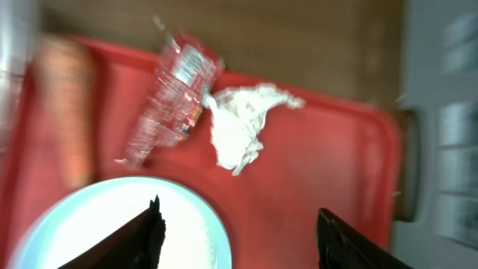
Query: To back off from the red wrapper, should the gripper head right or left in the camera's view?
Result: right
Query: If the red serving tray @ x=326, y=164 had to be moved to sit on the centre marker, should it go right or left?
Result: left
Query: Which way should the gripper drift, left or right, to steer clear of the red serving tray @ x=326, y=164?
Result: left
